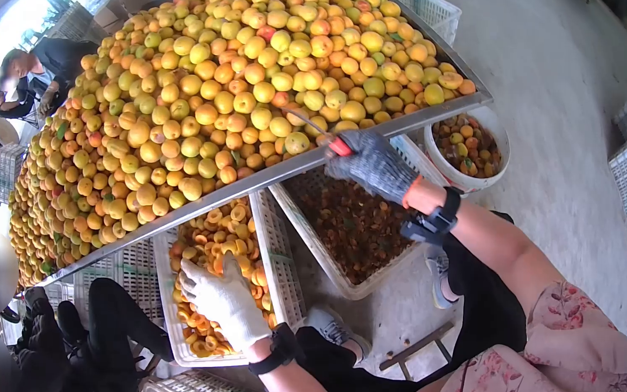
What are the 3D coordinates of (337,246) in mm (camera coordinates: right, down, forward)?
(75, 154, 777)

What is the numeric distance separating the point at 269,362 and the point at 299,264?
54.3cm

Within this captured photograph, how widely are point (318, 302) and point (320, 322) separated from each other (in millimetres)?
71

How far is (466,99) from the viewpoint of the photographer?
0.42 m

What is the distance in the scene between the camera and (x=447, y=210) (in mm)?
283

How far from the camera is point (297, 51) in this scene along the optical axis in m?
0.44

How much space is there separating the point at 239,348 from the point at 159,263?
1.565 ft

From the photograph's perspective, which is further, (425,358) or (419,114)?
(425,358)

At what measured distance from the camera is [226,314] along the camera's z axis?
0.29 meters

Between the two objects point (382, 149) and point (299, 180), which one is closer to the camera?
point (382, 149)

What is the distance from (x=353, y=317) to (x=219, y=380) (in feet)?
1.78

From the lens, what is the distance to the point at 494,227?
268 millimetres

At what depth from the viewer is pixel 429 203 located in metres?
0.29

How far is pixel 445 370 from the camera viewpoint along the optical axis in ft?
1.35

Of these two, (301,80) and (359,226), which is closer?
(301,80)

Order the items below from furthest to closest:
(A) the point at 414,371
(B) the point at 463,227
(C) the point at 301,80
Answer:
(A) the point at 414,371, (C) the point at 301,80, (B) the point at 463,227

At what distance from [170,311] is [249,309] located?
1.536 feet

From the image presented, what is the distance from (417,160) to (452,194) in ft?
1.13

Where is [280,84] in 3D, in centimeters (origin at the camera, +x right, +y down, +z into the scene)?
(-6.1, -21.8, 46.7)

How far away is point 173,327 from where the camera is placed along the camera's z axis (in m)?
0.57

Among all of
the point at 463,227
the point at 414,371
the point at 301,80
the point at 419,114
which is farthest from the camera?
the point at 414,371

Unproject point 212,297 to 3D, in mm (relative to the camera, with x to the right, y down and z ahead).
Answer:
(-133, 134, 304)

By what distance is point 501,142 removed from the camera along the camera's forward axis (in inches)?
23.26
